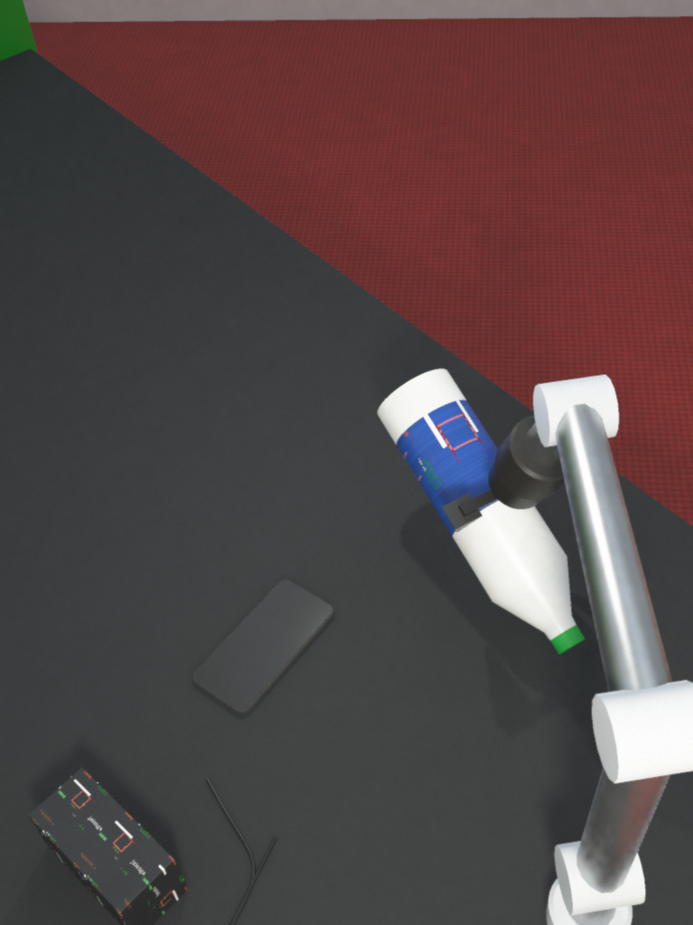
What's the distance to the bottle seen at (502, 531) from the camera position? A rough figure will do. Tell me briefly.
109cm, roughly.

What's the depth of the box seen at (108, 851) in this frame? A rough figure will do. Tell me briefly.
96cm from the camera.

How much distance separates the camera from the spot at (75, 658)? A rough figure will do. Tell me briefly.
It's roughly 117cm from the lens.

How far does the spot at (586, 757) lie from the point of view of this shot? A rough figure will do. Tell me briefly.
It's 106cm away.

How far does the spot at (527, 86) lie from the point of view of this shot? A rough figure will do. Tell me briefly.
Looks like 332cm.

Find which of the spot at (329, 51) and the spot at (430, 258) lies farther from the camera. Tell me briefly.
My answer is the spot at (329, 51).

How far away from the viewer does the spot at (674, 472) sit? A rough figure will do. Tell me briefly.
I'd say 226cm.

What's the camera's distance to the spot at (296, 590)? A rough figure will do. Tell me briefly.
About 120cm.

